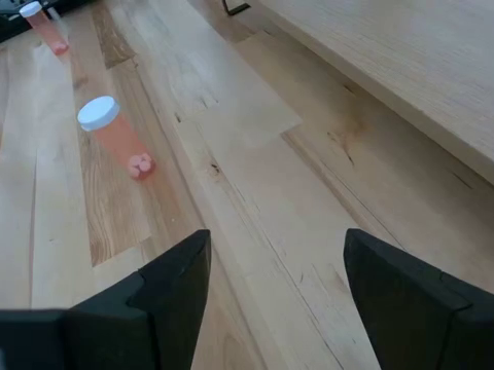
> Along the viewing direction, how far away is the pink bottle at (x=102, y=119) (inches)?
8.5 in
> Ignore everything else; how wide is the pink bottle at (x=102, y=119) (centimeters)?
2.4 cm
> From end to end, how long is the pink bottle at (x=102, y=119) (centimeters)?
6.7 cm
